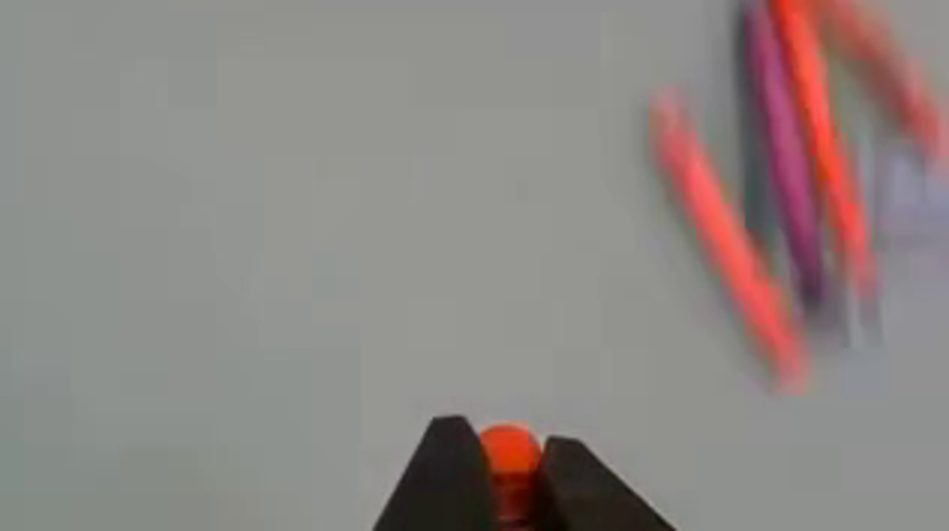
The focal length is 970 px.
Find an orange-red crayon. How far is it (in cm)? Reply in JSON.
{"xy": [752, 286], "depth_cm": 27.1}
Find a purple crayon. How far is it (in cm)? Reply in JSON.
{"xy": [758, 22], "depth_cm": 27.7}
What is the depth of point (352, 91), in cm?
24.2
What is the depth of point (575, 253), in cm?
25.6
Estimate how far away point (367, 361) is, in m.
0.24
